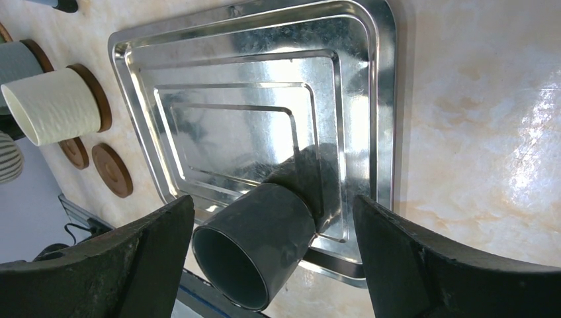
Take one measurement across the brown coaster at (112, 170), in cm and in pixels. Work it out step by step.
Physical size ≈ 10.5 cm
Edges: (97, 145), (127, 195)
Apparent size = √((127 - 97)² + (195 - 145)²) = 58 px
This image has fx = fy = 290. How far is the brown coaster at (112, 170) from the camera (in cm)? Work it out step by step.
Distance = focal length · physical size / apparent size = 290 · 10.5 / 58 = 52.5 cm
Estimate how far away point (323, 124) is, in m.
0.234
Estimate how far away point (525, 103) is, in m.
0.155
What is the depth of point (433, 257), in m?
0.074
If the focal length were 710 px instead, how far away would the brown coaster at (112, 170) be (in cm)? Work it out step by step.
Distance = focal length · physical size / apparent size = 710 · 10.5 / 58 = 128.5 cm
